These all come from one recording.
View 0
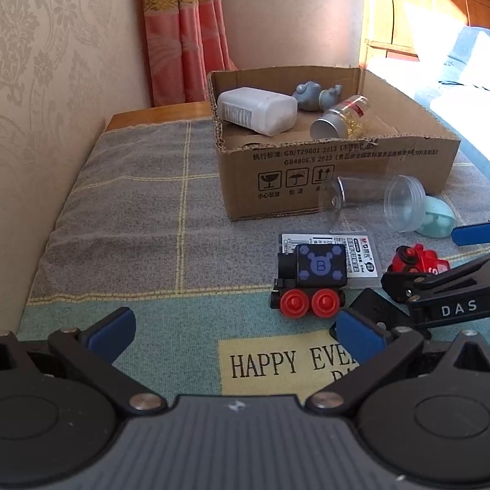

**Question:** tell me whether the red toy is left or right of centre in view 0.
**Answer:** right

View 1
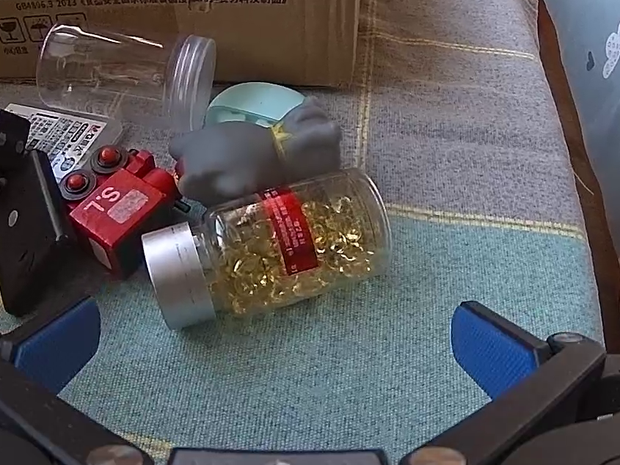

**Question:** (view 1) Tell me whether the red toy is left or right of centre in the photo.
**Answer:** left

